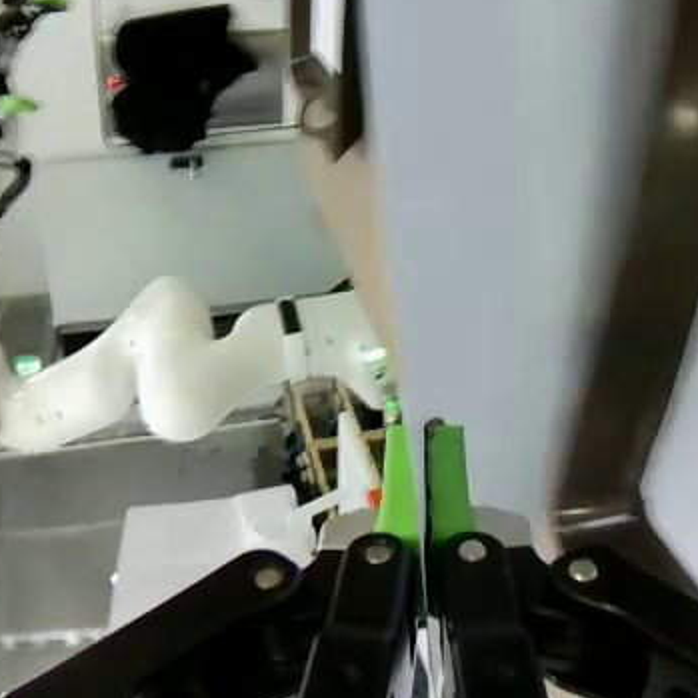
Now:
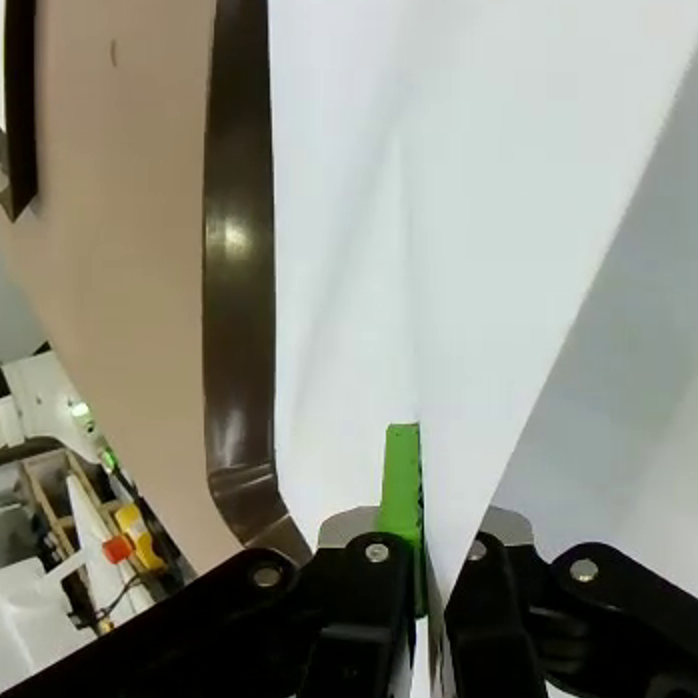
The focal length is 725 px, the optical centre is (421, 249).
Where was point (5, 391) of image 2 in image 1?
[295, 327]
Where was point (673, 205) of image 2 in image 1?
out of view
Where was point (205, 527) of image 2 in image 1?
hidden
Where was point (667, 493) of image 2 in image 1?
out of view
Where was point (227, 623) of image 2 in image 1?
on the gripper
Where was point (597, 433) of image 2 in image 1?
out of view
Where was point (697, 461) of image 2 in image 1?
out of view
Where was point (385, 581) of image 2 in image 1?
on the gripper
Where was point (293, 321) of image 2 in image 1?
out of view
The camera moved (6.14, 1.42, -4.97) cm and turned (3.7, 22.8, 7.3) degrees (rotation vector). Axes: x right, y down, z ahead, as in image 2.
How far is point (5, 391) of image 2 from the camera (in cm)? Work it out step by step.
Same point in image 1: (295, 327)
Lens distortion: too large to triangulate
Depth ~ 85.7 cm
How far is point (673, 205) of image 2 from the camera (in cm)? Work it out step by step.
Same point in image 1: out of view, so can't triangulate
Depth ~ 15.8 cm
